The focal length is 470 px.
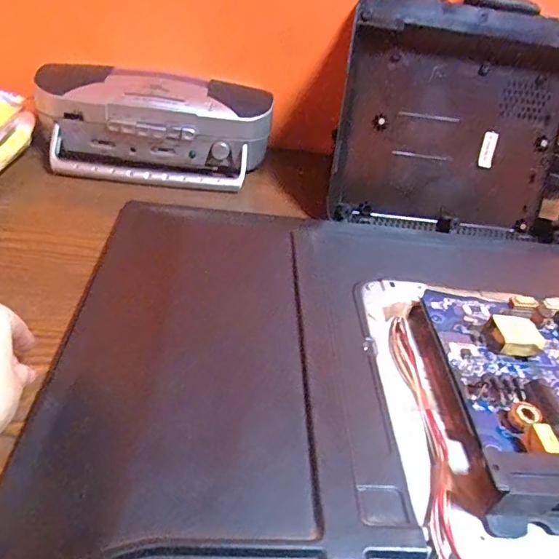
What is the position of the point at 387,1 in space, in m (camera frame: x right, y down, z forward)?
(0.105, -0.269, 0.451)

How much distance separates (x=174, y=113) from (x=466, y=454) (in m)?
0.44

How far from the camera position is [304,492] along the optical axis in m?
0.25

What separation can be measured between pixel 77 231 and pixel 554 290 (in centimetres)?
48.6

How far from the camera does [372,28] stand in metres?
0.47

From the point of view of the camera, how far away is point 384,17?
0.46 m

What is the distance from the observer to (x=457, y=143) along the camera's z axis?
531mm

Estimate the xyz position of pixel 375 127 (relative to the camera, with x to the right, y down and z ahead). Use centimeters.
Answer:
(11.3, -17.9, 54.7)

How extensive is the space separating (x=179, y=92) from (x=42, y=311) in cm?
30.4

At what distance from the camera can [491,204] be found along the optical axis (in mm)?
568

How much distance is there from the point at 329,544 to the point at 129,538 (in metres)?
0.10

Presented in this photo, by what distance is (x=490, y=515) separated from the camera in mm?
248

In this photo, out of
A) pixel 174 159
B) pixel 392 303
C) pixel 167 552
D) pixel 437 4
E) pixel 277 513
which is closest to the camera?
pixel 167 552

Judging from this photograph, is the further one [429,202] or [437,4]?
[429,202]

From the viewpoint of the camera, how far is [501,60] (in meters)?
0.52

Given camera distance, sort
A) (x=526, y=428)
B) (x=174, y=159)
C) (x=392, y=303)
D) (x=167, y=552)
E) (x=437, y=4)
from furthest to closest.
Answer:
1. (x=174, y=159)
2. (x=437, y=4)
3. (x=392, y=303)
4. (x=526, y=428)
5. (x=167, y=552)

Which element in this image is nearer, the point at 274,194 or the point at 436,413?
the point at 436,413

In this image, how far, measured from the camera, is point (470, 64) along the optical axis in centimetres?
48.2

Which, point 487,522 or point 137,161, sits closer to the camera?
point 487,522

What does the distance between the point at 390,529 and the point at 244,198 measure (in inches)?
15.91

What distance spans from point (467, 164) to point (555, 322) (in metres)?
0.24

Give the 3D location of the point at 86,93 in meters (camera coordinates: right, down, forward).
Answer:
(-0.211, -0.204, 0.511)

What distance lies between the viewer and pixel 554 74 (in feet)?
1.66
